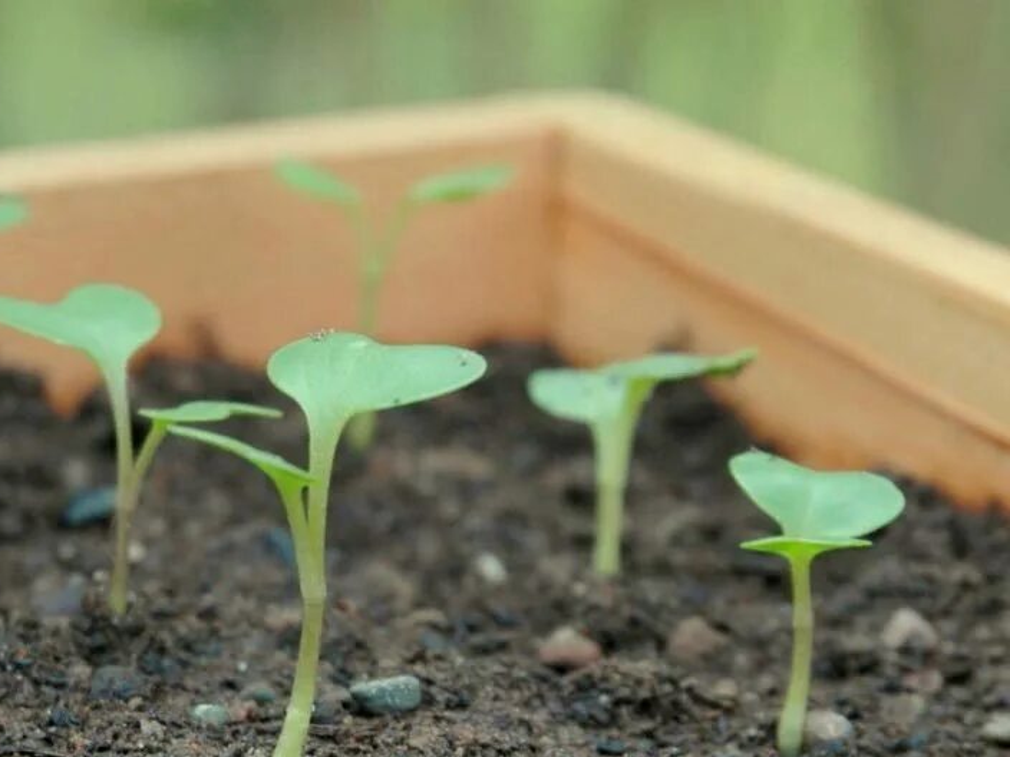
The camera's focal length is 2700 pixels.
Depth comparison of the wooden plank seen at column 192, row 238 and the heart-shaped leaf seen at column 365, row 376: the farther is the wooden plank.
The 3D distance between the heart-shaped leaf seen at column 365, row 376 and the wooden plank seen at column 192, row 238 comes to 115 millimetres.
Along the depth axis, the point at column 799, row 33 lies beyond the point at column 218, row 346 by 83 millimetres.
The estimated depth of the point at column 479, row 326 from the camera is 344 millimetres.
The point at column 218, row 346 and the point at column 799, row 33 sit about 131 millimetres from each other.
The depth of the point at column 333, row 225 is 330 millimetres.
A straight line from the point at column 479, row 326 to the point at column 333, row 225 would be 26 millimetres long.
